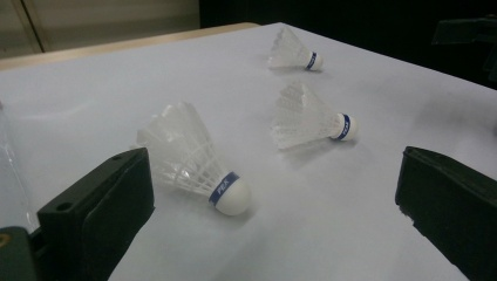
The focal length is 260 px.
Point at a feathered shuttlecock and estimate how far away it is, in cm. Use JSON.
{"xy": [306, 122], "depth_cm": 22.0}
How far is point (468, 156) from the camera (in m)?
0.25
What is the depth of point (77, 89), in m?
0.29
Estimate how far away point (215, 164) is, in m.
0.17
